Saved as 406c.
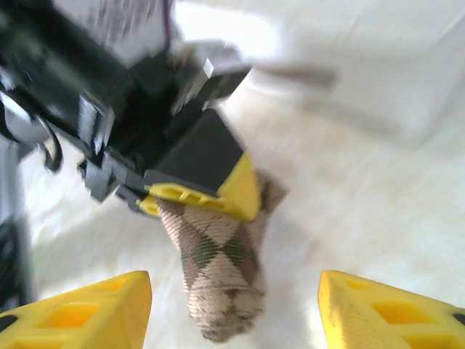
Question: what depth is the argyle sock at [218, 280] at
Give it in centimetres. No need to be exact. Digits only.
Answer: 14

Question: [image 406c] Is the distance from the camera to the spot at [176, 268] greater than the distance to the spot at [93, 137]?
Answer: Yep

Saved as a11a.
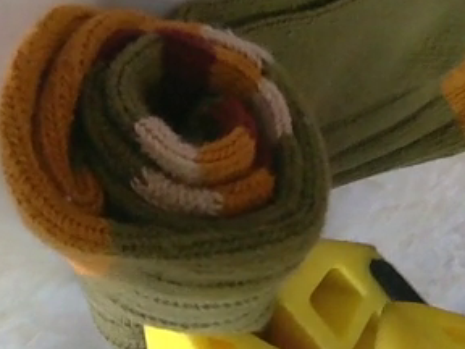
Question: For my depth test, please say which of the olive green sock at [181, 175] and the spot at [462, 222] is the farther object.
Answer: spot at [462, 222]

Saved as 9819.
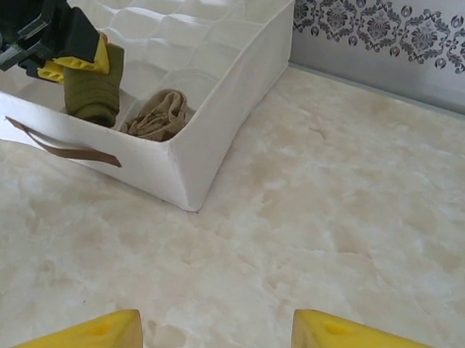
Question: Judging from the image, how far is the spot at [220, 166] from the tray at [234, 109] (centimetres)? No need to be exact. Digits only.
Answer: 7

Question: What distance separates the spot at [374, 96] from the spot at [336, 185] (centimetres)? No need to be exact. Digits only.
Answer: 18

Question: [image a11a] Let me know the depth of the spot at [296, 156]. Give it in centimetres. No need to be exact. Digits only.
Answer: 10

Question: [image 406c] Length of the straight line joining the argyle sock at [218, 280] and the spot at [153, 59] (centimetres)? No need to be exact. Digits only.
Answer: 11

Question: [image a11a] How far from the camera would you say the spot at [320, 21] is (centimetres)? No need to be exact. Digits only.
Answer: 14

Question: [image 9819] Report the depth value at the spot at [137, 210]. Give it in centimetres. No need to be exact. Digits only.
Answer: 43

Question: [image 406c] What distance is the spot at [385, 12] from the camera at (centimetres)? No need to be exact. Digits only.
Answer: 24

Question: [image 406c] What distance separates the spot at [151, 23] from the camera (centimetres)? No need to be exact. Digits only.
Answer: 58

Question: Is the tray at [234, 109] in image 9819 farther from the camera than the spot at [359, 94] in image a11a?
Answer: Yep

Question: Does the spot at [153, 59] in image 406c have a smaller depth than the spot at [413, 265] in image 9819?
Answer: Yep

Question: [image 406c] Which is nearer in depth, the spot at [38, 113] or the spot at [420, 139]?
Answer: spot at [38, 113]

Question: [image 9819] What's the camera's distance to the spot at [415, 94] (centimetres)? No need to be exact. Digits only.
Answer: 56

